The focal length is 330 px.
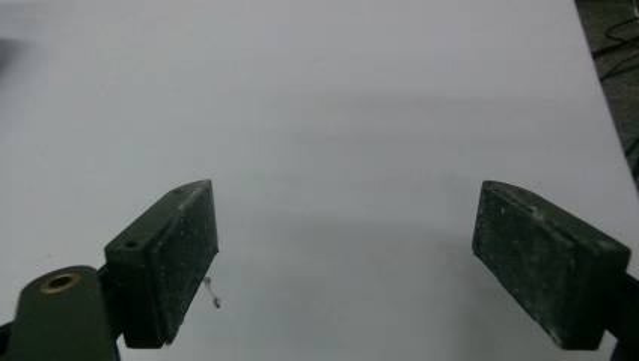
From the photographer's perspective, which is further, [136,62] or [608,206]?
[136,62]

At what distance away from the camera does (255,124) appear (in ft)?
0.50

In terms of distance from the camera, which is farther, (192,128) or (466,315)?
(192,128)

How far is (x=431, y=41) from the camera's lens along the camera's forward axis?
0.16 meters

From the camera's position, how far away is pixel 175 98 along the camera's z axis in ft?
0.56

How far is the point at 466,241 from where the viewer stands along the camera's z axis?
0.11 meters

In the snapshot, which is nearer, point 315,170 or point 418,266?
point 418,266

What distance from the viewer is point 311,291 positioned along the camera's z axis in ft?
0.37

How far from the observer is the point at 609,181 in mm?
115

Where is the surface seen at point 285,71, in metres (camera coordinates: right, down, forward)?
(-0.017, -0.055, 0.164)

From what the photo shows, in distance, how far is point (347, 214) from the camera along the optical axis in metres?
0.12

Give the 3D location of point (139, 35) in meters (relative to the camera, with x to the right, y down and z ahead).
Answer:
(-0.112, -0.091, 0.204)

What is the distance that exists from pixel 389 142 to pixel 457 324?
0.233 feet

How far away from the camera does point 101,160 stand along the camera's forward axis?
0.523ft

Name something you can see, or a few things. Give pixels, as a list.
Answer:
- short thread (216, 298)

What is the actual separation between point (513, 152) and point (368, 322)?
84 mm

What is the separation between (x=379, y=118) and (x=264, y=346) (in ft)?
0.33

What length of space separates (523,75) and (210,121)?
143 millimetres
